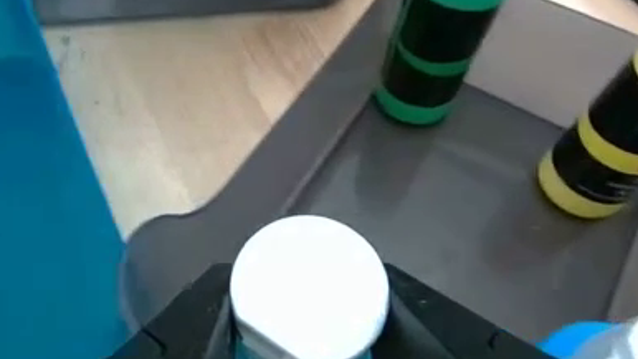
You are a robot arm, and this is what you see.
**Question:** Which object has the greater depth, the surface at x=63, y=133 or the white-capped bottle at x=306, y=305? Answer in a sentence.
**Answer:** Of the surface at x=63, y=133 and the white-capped bottle at x=306, y=305, the camera is farther from the surface at x=63, y=133.

**Question:** Which object has the greater depth, the surface at x=275, y=45 or the bin at x=460, y=207? Answer in a sentence.
**Answer:** Of the surface at x=275, y=45 and the bin at x=460, y=207, the camera is farther from the surface at x=275, y=45.

**Question:** Which object has the greater depth, the surface at x=111, y=93 or the surface at x=506, y=323? Answer in a sentence.
**Answer:** Of the surface at x=111, y=93 and the surface at x=506, y=323, the camera is farther from the surface at x=111, y=93.

**Question:** dist the surface at x=111, y=93 to the surface at x=612, y=303? Answer in a sentence.
**Answer:** The surface at x=111, y=93 and the surface at x=612, y=303 are 22.3 cm apart.

**Question:** Find the distance between the surface at x=141, y=133 and the camera. Answer in a sentence.
**Answer:** The estimated depth of the surface at x=141, y=133 from the camera is 23.0 cm.

**Question:** What's the depth to the surface at x=612, y=303? Answer in a sentence.
**Answer:** The range from the camera to the surface at x=612, y=303 is 21.0 cm.

